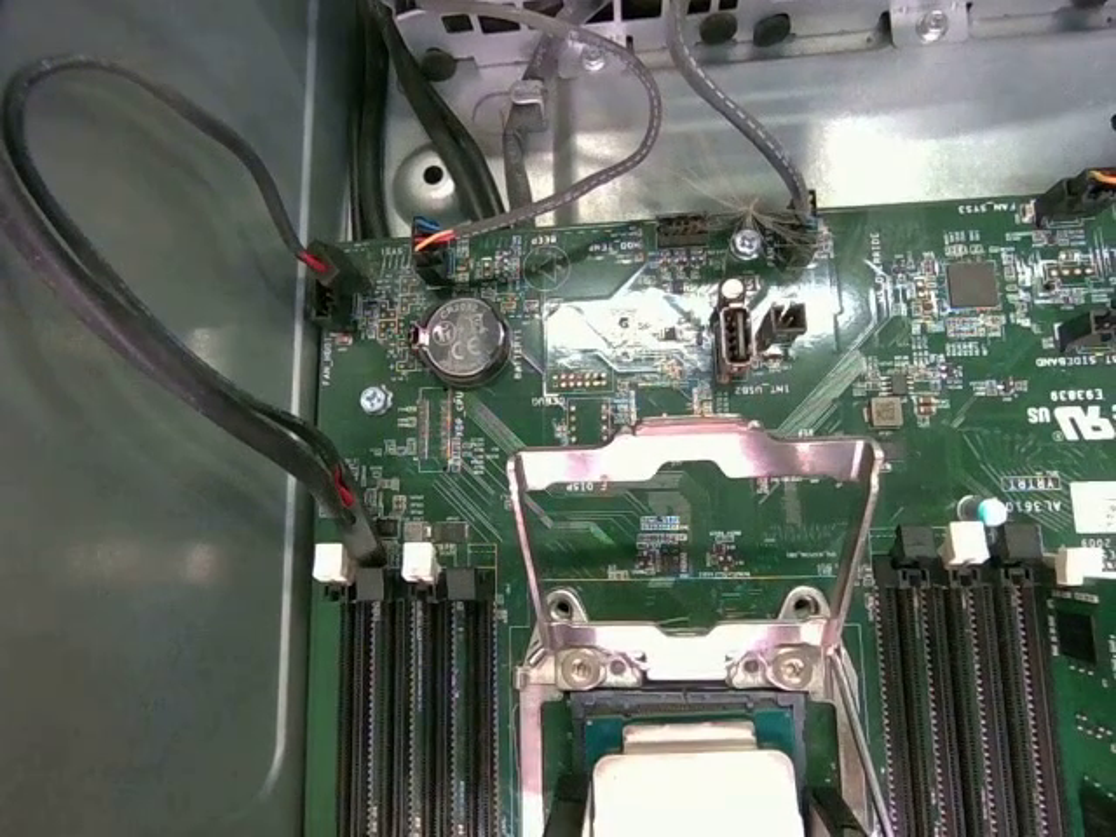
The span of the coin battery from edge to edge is 0.022 meters.
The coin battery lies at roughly 0.169 meters from the camera.
